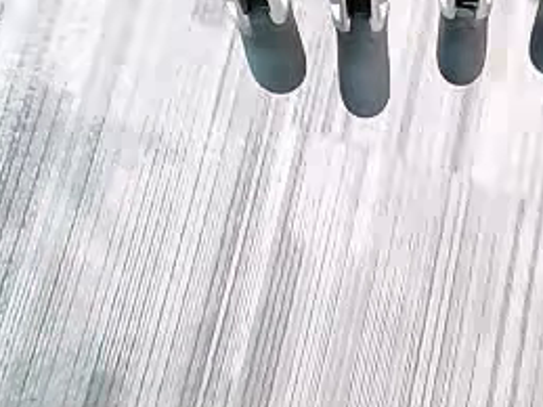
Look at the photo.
Question: Estimate the camera's range to point x=11, y=89. (Unit: cm) A rough figure will do.
Answer: 55

Question: How far is point x=11, y=89 from point x=70, y=24, in cm? A rough figure will do.
Answer: 7

Question: More than 30 centimeters between the camera and point x=68, y=275?
Answer: yes

